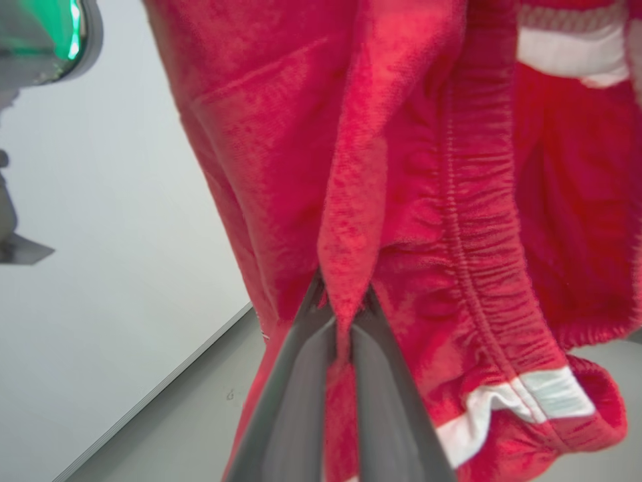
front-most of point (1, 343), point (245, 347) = Point (1, 343).
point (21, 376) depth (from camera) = 17.1 inches.
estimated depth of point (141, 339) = 22.2 inches.
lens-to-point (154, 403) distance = 25.8 inches.
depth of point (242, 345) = 29.3 inches.
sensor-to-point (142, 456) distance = 22.4 inches.
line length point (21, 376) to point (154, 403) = 10.7 inches.
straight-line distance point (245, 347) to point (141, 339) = 9.1 inches.
